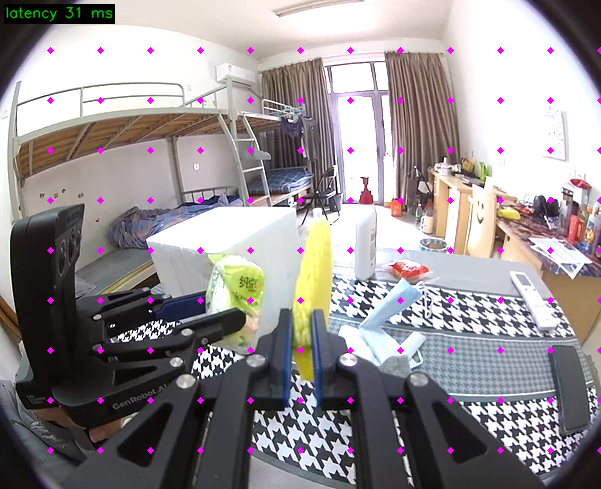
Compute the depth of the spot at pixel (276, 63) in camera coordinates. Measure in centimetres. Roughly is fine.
318 centimeters.

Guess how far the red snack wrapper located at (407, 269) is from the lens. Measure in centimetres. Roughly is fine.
42 centimeters.

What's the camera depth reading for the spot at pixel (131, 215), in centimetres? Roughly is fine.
173 centimeters.

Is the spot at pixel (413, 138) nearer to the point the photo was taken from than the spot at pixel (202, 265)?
No.

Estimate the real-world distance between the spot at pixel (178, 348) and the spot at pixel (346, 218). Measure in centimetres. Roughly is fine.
335 centimeters.

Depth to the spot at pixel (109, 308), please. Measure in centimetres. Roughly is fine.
14 centimeters.

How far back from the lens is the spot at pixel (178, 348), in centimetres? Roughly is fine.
11 centimeters.

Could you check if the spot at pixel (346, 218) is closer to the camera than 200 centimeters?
No.

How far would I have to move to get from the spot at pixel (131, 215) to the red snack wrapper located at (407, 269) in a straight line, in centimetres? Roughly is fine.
227 centimeters.

